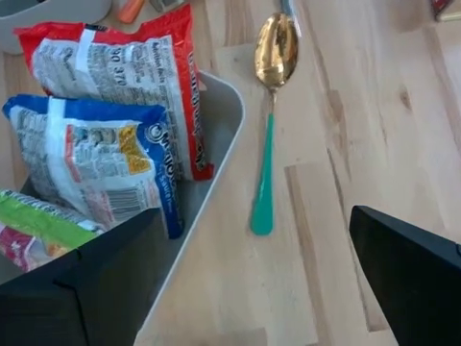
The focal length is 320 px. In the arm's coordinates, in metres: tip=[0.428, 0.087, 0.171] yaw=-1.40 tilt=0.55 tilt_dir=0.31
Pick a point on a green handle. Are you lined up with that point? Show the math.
Green handle: at (262, 207)
Where the gripper would land: (262, 227)
Offset right in the image ≈ 0.000 m
Offset up in the image ≈ 0.018 m
Image right, in the arm's axes = (cos(yaw), sin(yaw)) = (cos(-1.40), sin(-1.40)) = (0.170, -0.985)
Image up, in the arm's axes = (-sin(yaw), cos(yaw)) = (0.985, 0.170)
Move = offset right * image right + offset up * image up = 0.000 * (0.170, -0.985) + 0.018 * (0.985, 0.170) = (0.018, 0.003) m
Target = tip + move = (0.428, 0.087) + (0.018, 0.003) = (0.446, 0.090) m
Distance to move = sqrt(0.018^2 + 0.003^2) = 0.018 m
Lined up (within 0.02 m)? 0.018 < 0.02, so yes
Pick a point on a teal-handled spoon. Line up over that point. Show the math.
Teal-handled spoon: at (278, 37)
Where the gripper would land: (262, 227)
Offset right in the image ≈ 0.015 m
Offset up in the image ≈ 0.166 m
Image right, in the arm's axes = (cos(yaw), sin(yaw)) = (cos(-1.40), sin(-1.40)) = (0.170, -0.985)
Image up, in the arm's axes = (-sin(yaw), cos(yaw)) = (0.985, 0.170)
Move = offset right * image right + offset up * image up = 0.015 * (0.170, -0.985) + 0.166 * (0.985, 0.170) = (0.166, 0.013) m
Target = tip + move = (0.428, 0.087) + (0.166, 0.013) = (0.594, 0.100) m
Distance to move = sqrt(0.166^2 + 0.013^2) = 0.167 m
Already lined up (within 0.02 m)? 0.167 >= 0.02, so no
